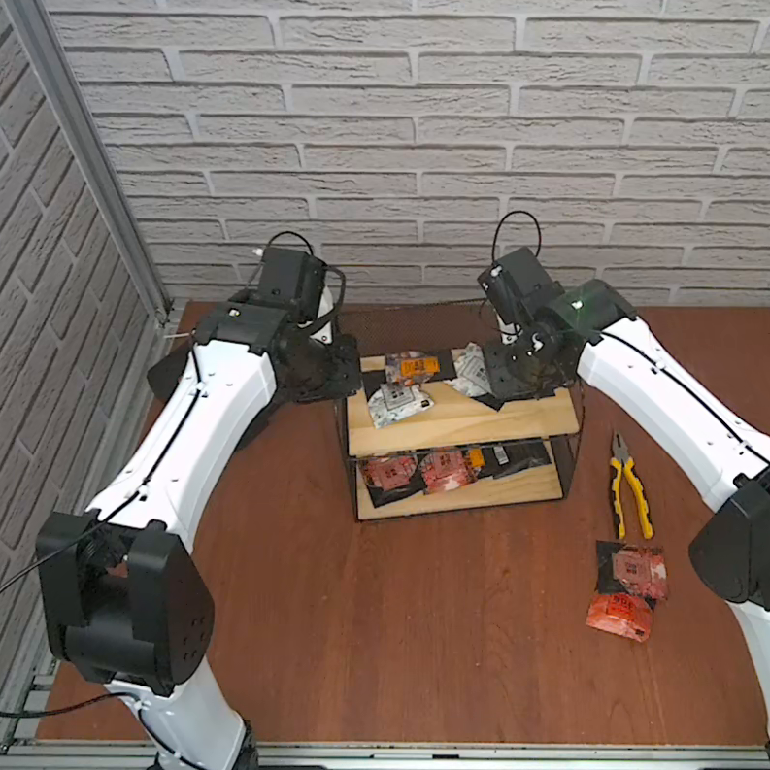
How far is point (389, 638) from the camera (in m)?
0.874
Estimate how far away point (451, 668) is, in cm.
85.3
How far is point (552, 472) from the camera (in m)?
1.008
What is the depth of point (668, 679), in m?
0.846
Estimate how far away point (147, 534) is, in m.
0.460
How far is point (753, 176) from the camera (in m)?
1.068
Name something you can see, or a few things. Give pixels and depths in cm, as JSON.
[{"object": "black tea bag lower shelf", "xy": [500, 458], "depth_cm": 101.0}, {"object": "red tea bag lower shelf", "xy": [383, 472], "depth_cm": 99.4}]
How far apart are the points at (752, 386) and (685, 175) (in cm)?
35.1
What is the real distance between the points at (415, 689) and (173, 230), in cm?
80.4
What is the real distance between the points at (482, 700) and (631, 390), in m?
0.447
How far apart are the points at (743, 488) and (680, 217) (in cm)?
68.1
